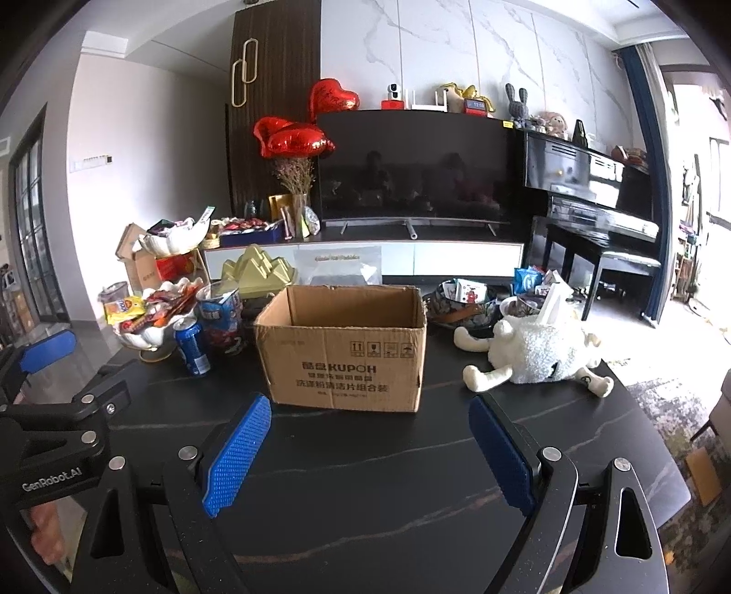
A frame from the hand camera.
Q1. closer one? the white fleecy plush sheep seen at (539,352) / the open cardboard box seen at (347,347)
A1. the open cardboard box

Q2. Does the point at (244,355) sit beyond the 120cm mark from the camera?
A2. no

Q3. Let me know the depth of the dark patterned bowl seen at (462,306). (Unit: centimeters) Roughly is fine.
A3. 58cm

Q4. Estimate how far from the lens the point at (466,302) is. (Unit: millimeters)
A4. 598mm

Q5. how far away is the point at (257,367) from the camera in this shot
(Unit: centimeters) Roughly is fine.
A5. 52cm

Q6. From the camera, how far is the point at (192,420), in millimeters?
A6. 386mm

